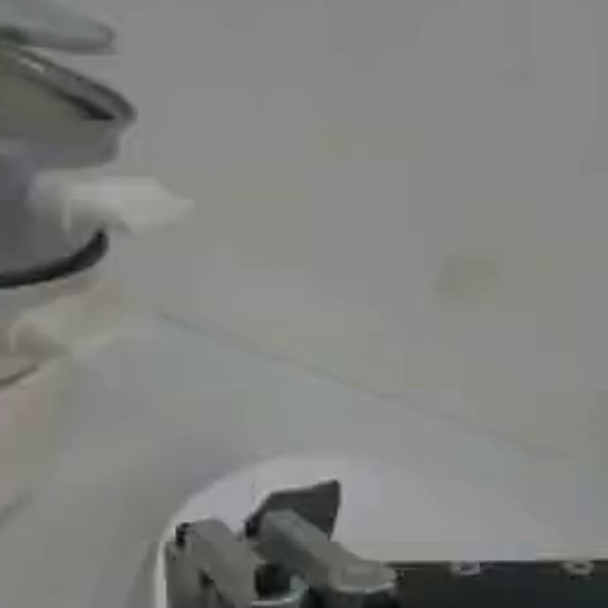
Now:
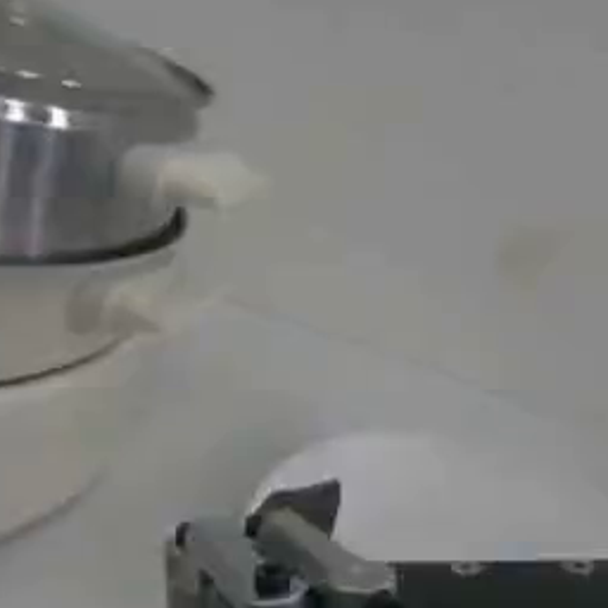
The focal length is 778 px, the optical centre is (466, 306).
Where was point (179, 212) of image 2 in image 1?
[99, 236]
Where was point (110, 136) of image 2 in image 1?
[21, 161]
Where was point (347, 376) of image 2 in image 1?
[285, 397]
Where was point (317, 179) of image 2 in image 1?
[257, 199]
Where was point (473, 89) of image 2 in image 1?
[414, 112]
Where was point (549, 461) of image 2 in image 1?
[485, 483]
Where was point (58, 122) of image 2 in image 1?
out of view
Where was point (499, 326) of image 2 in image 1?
[440, 347]
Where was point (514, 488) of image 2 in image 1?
[447, 510]
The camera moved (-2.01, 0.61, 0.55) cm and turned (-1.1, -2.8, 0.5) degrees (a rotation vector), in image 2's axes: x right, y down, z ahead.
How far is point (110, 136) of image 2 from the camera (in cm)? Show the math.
In image 1: (21, 161)
Lens distortion: small
With the camera's turn undone = (21, 161) rotated by (1.1, 2.8, -0.5) degrees = (67, 153)
Disparity in x = 67 - 110 = -43 px
Pixels from centre = 67 - 466 = -399 px
Depth = (focal length * move right - pixels from centre * move ahead) / disparity = (778 * (-2.01) - (-399) * 0.55) / (-43) = (-1563.78 - (-219.45)) / (-43) = -1344.33 / (-43) = 31.3 cm
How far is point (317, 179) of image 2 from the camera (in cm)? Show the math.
In image 1: (257, 199)
Lens distortion: small
With the camera's turn undone = (257, 199) rotated by (1.1, 2.8, -0.5) degrees = (296, 187)
Disparity in x = 296 - 317 = -21 px
Pixels from centre = 296 - 466 = -170 px
Depth = (focal length * move right - pixels from centre * move ahead) / disparity = (778 * (-2.01) - (-170) * 0.55) / (-21) = (-1563.78 - (-93.5)) / (-21) = -1470.28 / (-21) = 70.0 cm
